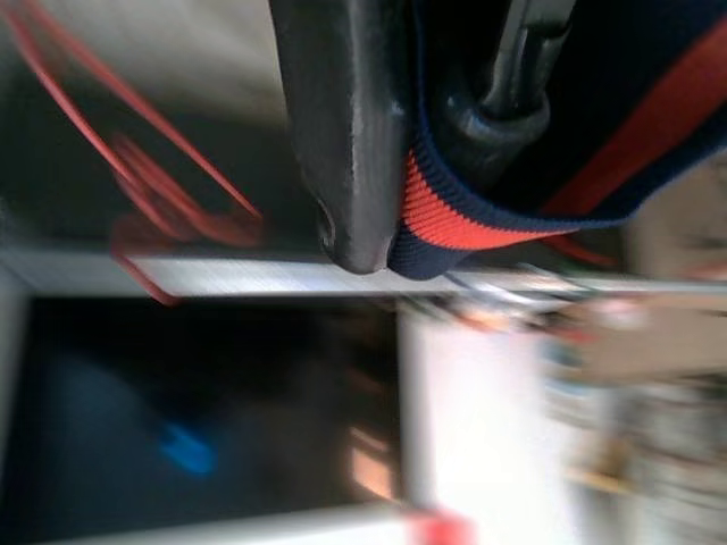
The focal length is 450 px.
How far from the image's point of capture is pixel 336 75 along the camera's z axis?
0.08 metres

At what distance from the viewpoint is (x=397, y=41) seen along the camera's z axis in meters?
0.07

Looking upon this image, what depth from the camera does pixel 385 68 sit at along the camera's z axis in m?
0.07

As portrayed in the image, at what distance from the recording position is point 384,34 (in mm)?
71

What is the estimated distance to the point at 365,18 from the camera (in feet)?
0.23

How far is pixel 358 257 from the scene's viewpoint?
3.22 inches

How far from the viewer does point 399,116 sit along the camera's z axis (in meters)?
0.08
